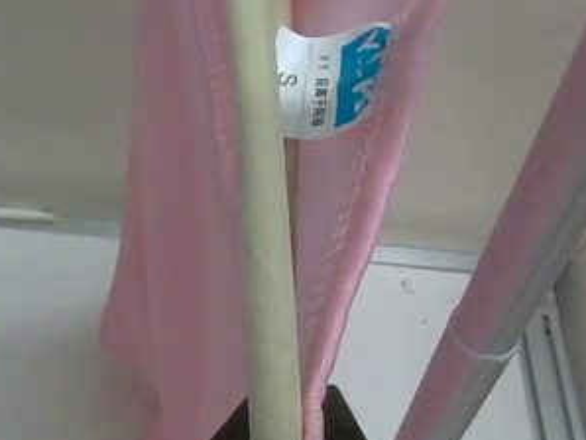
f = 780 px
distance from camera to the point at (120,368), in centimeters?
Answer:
Approx. 66.2 centimeters
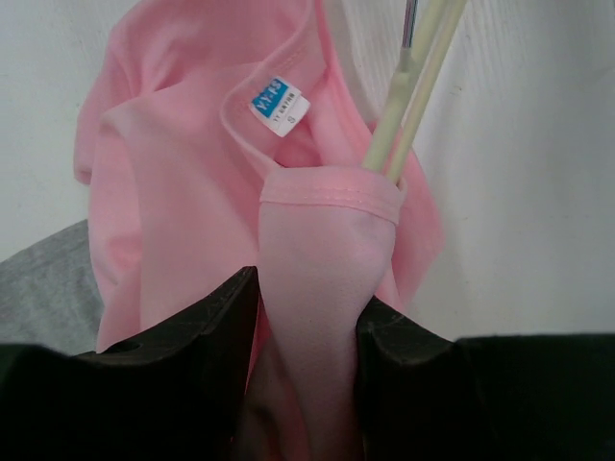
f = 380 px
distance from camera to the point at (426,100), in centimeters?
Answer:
Approx. 25.2 centimeters
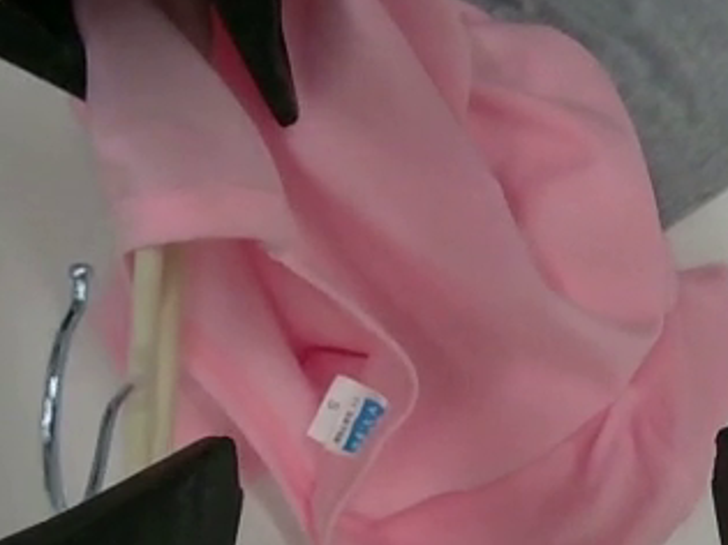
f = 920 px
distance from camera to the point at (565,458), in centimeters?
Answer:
Approx. 35.7 centimeters
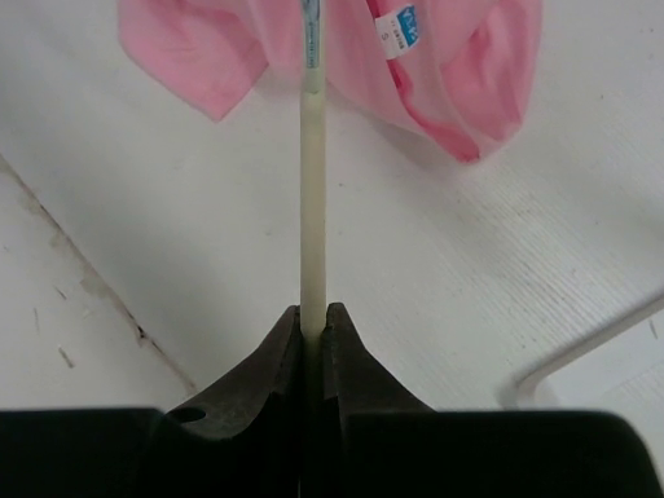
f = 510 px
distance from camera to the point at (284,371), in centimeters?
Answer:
Approx. 9.4 centimeters
